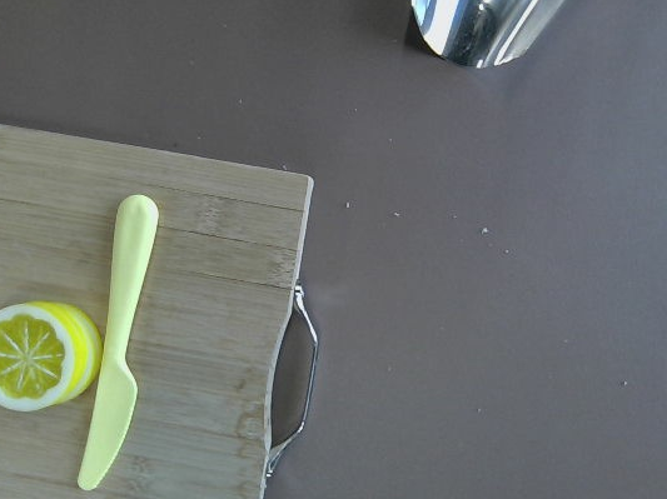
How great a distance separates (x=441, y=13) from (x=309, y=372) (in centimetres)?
21.6

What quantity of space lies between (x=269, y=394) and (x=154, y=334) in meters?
0.074

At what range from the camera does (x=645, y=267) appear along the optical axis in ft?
1.085

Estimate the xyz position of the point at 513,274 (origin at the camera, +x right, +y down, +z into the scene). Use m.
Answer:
(0.105, 0.015, 0.336)

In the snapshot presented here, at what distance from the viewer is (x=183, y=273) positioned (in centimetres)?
32.9

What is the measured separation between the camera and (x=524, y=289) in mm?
336

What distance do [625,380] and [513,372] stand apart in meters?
0.065

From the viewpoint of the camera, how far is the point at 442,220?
33.6 centimetres

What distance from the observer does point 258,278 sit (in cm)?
32.7

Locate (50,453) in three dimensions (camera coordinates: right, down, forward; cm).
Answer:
(-16.4, 11.8, 34.0)

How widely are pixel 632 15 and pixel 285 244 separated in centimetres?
23.5

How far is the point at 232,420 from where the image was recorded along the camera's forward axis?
1.095ft

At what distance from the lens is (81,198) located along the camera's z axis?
33.0 cm

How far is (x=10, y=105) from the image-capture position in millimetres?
346

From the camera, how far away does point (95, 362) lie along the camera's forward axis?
32.8 cm

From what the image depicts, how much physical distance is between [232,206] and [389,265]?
9.7cm

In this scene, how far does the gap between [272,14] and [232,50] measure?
31 millimetres

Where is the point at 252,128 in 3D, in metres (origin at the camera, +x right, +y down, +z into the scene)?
(-0.047, -0.071, 0.338)
